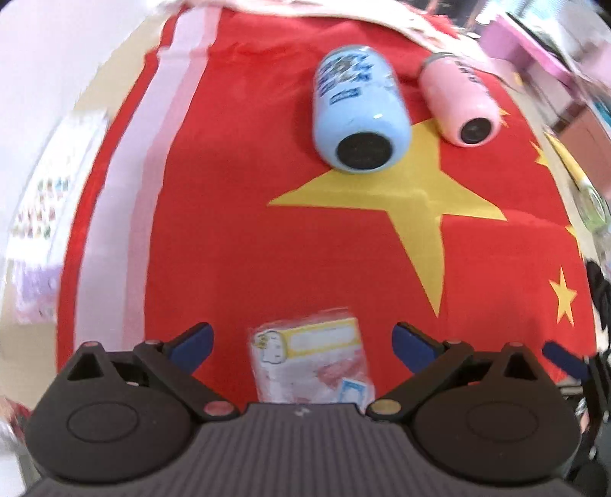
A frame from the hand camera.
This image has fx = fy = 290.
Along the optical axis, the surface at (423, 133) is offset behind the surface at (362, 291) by 77 millimeters.
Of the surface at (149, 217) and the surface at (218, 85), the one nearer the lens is the surface at (149, 217).
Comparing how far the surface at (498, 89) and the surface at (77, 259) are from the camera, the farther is the surface at (498, 89).
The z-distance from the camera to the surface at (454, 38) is 458 millimeters.
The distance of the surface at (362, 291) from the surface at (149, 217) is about 177 millimeters.
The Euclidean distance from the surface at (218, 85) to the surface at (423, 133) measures 238 millimeters.
